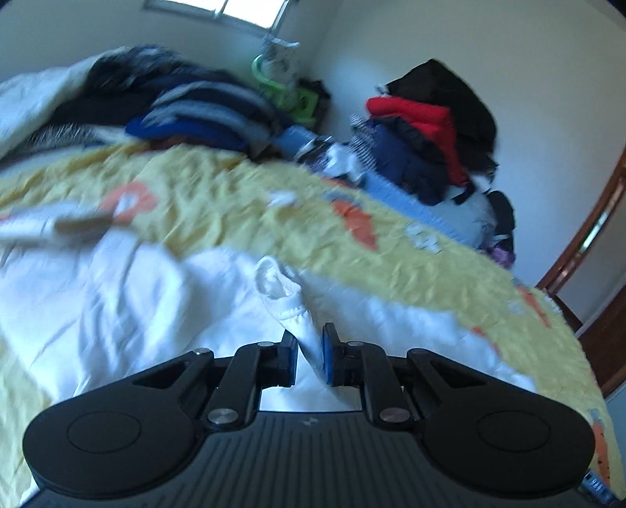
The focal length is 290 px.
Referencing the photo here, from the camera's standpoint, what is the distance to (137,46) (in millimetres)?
579

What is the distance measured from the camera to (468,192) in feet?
5.104

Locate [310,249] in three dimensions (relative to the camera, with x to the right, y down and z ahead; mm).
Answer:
(1, -14, 407)

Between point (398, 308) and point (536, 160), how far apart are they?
2025mm

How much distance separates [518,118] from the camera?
4.852ft

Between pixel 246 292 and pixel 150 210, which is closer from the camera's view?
pixel 246 292

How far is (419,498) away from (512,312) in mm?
677

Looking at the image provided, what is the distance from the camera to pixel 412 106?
1.371 meters

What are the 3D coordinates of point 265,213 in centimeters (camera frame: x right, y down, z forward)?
(-6.3, -6.6, 41.6)

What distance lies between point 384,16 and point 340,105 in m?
0.936

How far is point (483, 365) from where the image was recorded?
32.3cm

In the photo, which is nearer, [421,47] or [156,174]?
[156,174]

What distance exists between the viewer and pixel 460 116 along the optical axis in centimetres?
131.5

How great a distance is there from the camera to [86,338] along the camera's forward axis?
145 mm

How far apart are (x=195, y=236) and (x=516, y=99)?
220.8 cm

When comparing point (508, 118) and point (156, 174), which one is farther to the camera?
point (508, 118)

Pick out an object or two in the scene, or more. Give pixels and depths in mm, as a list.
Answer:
- white padded jacket (117, 296): 179 mm
- yellow carrot-print quilt (243, 203): 416 mm

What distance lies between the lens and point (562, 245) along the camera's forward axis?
1.554m
